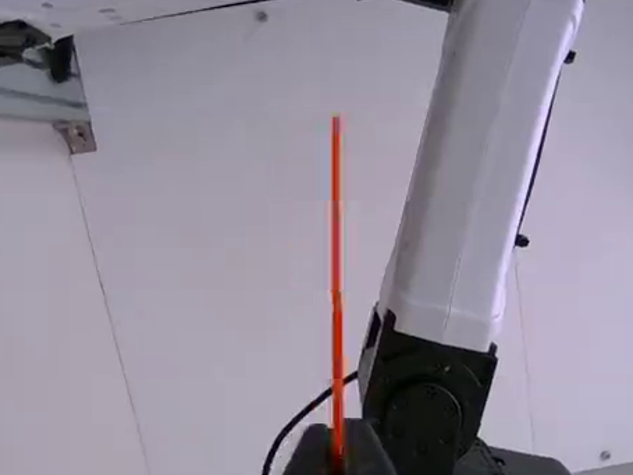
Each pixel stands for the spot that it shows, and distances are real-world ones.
Input: How far would I have to move to get from pixel (249, 236) to pixel (397, 330) in a straight line? Tell me briefly.
Output: Close to 55.5 cm.
Input: How far would I have to move to get from pixel (284, 348) to pixel (596, 103) in a straight line? Tell me briefly.
Output: Close to 56.7 cm.
Input: How far would I have to move to get from pixel (188, 457) to pixel (461, 162) in a straight line? Tell me briefly.
Output: Close to 74.9 cm.
Input: please estimate depth for pixel (284, 348)
Tell me briefly.
Output: It's roughly 81.3 cm from the lens.
